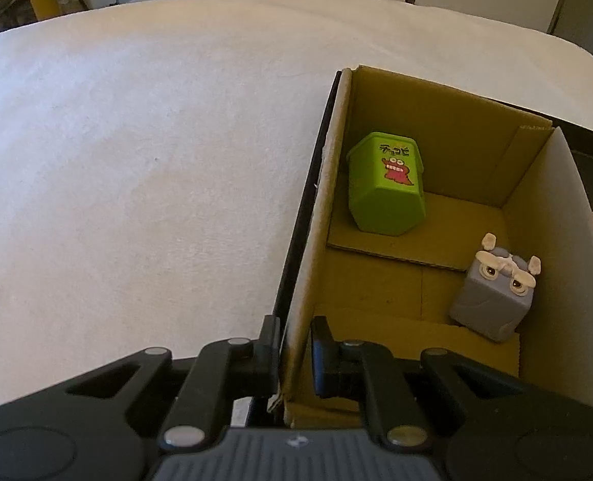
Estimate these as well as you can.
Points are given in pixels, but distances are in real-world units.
> How far is point 216,238 away from point 482,375? Tell me briefly.
Straight-line distance, point 216,238 to point 482,375: 8.4 inches.
> How far is point 150,186 away from point 577,164? Tell me briefly.
Straight-line distance, point 150,186 to point 577,164: 16.4 inches.
> How far is point 540,257 away from point 384,82? Tell me briefly.
Straight-line distance, point 540,257 to point 384,82: 5.7 inches.
> Seen from the camera, which is farther off, point 384,82 or point 482,375? Answer in a sentence.
Of point 384,82 and point 482,375, the camera is farther from point 384,82.
> Say the depth of point 379,212. Answer in a sentence.
From the viewpoint of this photo, point 379,212 is 9.2 inches away.
> Could you estimate how far point 540,257 is from the camera? Tell me briefly.
The distance from the camera to point 540,257 is 8.0 inches.
